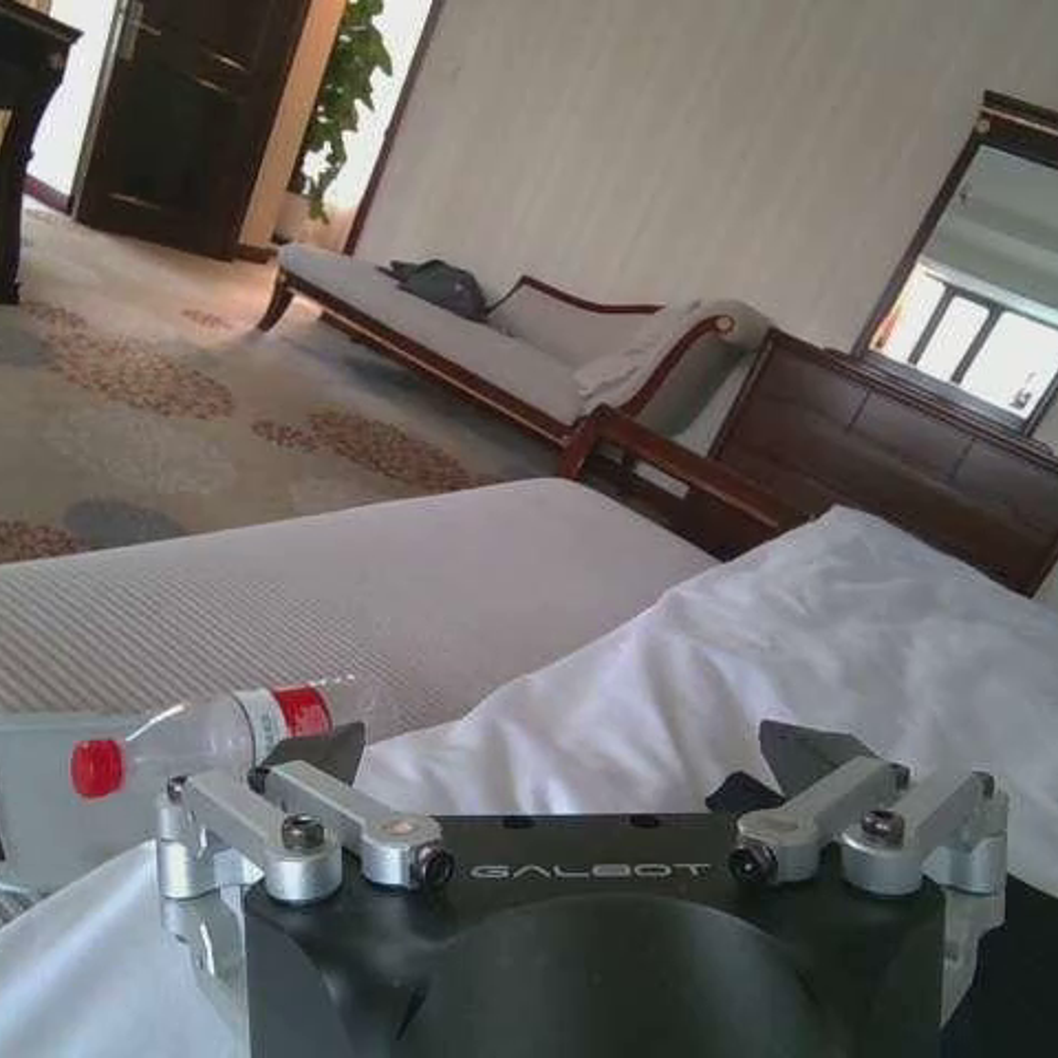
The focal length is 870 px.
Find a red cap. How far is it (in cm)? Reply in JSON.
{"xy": [95, 759], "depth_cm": 47.0}
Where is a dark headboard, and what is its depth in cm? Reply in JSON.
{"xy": [825, 430], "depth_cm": 289.4}
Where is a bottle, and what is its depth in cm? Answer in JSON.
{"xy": [228, 732], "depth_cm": 51.1}
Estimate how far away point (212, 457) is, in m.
2.18
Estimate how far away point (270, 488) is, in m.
2.17
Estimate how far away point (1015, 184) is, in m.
2.92
